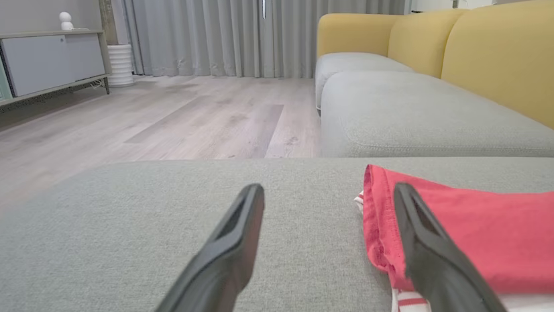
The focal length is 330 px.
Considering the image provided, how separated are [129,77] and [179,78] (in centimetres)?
55.3

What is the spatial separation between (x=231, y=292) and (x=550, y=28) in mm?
1126

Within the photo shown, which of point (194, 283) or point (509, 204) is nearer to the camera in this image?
point (194, 283)

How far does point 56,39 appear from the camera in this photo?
2331 millimetres

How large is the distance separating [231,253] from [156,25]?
416.4 cm

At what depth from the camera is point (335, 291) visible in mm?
235

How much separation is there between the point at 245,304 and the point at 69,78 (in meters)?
2.715

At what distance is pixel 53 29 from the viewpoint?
276.3cm

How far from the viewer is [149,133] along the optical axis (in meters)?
1.902

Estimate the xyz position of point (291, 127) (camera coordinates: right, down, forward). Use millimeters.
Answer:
(89, -166, 1945)

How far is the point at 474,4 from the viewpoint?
1.820 meters

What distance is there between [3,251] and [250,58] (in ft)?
12.004

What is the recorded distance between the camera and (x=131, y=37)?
383.6cm

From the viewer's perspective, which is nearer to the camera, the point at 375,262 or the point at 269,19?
the point at 375,262

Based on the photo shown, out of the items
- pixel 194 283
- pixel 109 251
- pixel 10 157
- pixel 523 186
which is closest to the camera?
pixel 194 283

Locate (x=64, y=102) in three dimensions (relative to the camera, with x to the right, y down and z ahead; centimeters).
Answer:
(-157.3, -39.8, 266.6)

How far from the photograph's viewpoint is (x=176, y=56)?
3880 millimetres

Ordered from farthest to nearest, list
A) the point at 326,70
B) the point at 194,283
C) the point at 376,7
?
the point at 376,7 > the point at 326,70 > the point at 194,283

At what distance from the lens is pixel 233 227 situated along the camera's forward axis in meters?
0.091

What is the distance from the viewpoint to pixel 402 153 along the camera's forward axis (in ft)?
2.135

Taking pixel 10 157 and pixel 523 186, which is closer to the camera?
pixel 523 186

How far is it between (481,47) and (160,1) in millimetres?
3433

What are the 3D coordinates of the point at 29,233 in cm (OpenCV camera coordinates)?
(-24.4, 7.8, 35.1)
